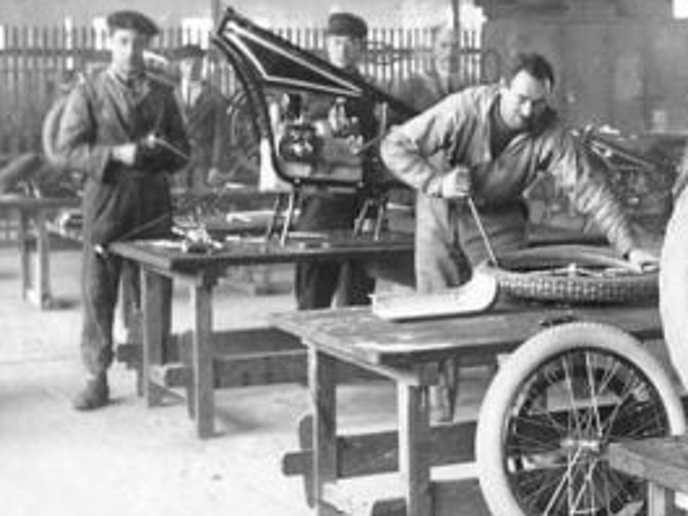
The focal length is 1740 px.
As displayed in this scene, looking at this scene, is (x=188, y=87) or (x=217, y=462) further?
(x=188, y=87)

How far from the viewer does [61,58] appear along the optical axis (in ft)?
50.4

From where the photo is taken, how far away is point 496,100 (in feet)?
19.6

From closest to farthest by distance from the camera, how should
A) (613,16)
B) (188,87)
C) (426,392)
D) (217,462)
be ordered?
1. (426,392)
2. (217,462)
3. (188,87)
4. (613,16)

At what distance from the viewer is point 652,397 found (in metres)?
4.69

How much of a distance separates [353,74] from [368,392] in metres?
1.41

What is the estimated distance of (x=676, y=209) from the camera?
3104 millimetres

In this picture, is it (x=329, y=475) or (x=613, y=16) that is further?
(x=613, y=16)

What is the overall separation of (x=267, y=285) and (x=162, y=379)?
13.3 feet

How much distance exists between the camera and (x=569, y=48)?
15139mm

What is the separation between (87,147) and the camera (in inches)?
290

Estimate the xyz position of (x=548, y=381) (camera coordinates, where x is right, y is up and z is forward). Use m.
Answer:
(0.55, -0.33, 4.66)

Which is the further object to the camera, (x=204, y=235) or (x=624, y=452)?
(x=204, y=235)

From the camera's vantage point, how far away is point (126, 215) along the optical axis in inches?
290

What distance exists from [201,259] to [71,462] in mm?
859

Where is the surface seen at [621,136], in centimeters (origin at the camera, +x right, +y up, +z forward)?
(197, 87, 1228)

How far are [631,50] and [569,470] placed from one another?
1106 cm

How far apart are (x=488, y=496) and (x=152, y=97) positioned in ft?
11.2

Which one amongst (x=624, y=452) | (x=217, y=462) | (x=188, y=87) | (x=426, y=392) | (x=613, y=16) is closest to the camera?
(x=624, y=452)

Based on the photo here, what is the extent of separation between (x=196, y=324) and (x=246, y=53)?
1085mm

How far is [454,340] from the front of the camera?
4655 mm

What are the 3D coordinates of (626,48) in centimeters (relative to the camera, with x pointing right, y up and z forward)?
(249, 186, 1524)

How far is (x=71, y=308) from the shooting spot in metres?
10.2
